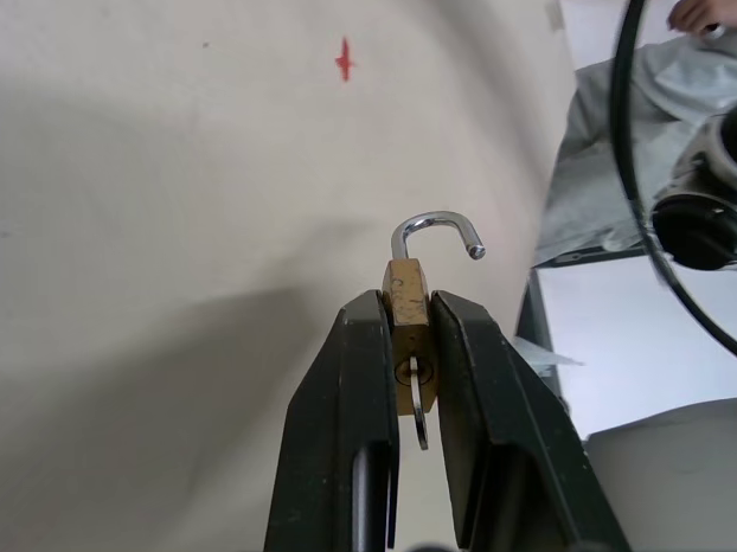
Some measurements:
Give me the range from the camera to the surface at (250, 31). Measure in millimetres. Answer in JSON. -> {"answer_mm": 109}
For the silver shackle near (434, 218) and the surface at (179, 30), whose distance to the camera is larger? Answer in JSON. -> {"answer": "silver shackle near (434, 218)"}
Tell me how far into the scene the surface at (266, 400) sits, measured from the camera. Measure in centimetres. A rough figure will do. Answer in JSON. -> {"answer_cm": 9}
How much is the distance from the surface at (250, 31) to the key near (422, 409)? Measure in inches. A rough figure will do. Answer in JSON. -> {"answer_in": 4}
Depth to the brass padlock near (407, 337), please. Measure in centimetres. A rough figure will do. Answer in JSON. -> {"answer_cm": 9}
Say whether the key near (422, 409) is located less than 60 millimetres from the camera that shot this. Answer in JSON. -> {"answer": false}
